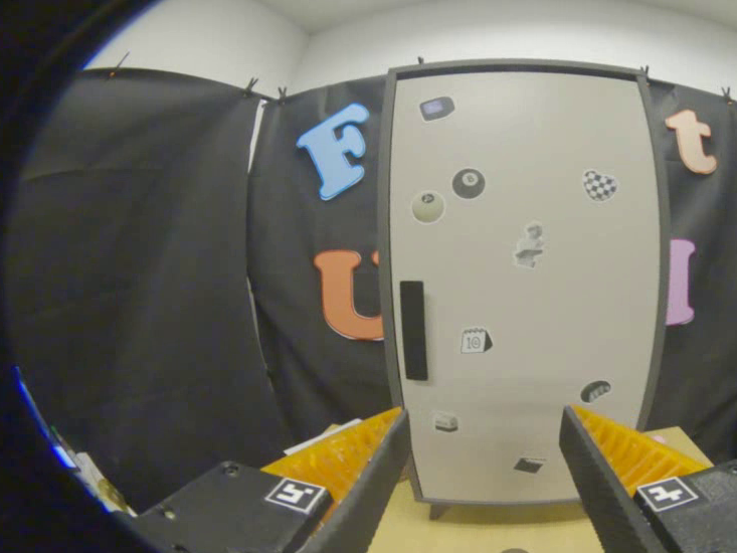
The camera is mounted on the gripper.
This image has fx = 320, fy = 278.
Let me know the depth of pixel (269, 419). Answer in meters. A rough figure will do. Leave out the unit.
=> 1.22
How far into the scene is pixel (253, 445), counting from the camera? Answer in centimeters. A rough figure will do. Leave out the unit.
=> 112
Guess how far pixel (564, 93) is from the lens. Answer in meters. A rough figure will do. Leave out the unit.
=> 0.33
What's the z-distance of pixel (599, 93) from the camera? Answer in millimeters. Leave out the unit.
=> 310
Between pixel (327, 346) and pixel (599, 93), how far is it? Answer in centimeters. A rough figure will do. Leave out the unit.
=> 116
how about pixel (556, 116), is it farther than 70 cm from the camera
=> Nope
